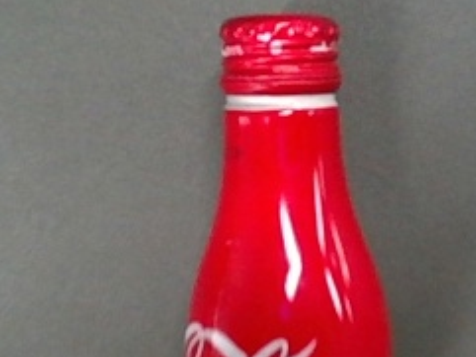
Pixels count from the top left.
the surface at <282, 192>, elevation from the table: 4.5 cm.
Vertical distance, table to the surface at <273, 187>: 4.4 cm.
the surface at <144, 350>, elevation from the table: 0.0 cm.
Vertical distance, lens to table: 20.6 cm.
